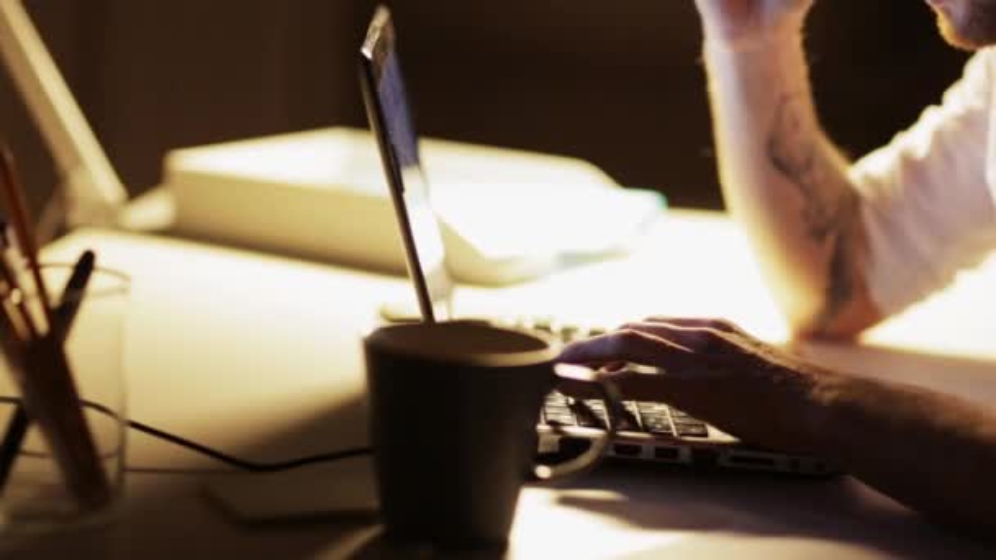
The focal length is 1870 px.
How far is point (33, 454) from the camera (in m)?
0.870
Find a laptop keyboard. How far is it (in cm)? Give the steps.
Position in the image: (597, 406)
Opposite edges: (515, 325), (708, 436)
Size in pixels = sqrt((708 - 515)^2 + (436 - 325)^2) = 223 px
Physical size: about 12.4 cm
Depth = focal length * physical size / size in pixels = 1870 * 12.4 / 223 = 104.0 cm
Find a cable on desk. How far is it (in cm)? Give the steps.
Position in the image: (248, 462)
Opposite edges: (128, 426), (369, 452)
Size in pixels = sqrt((369 - 128)^2 + (452 - 426)^2) = 242 px
Physical size: about 12.8 cm
Depth = focal length * physical size / size in pixels = 1870 * 12.8 / 242 = 98.9 cm
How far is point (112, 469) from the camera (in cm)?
90.2
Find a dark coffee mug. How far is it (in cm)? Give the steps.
Position in the image: (462, 426)
Opposite edges: (423, 541), (498, 328)
Size in pixels = sqrt((498 - 423)^2 + (541 - 328)^2) = 226 px
Physical size: about 10.6 cm
Depth = focal length * physical size / size in pixels = 1870 * 10.6 / 226 = 87.7 cm
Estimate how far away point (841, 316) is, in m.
1.413
